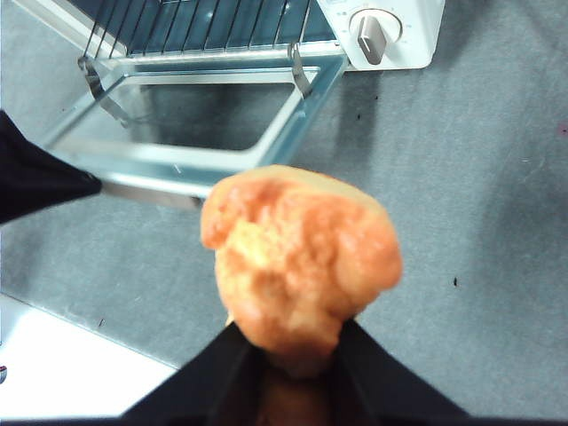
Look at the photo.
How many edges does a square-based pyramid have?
A square-based pyramid has eight edges.
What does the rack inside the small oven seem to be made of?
The rack seems to be made of metal wire.
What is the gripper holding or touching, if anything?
A lumpy orange-yellow item
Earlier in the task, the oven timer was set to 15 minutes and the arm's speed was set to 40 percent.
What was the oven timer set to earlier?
The oven timer was set to 15 minutes.
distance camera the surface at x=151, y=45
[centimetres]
44.2 cm
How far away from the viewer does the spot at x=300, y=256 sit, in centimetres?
8.5 cm
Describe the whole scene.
A small white oven with its door open sits at the top of the view on a grey surface, with a rack inside and a knob on its front. A lumpy orange-yellow item is close to the camera, between dark fingers at the bottom. Another dark, pointed shape reaches in from the left by the oven door.
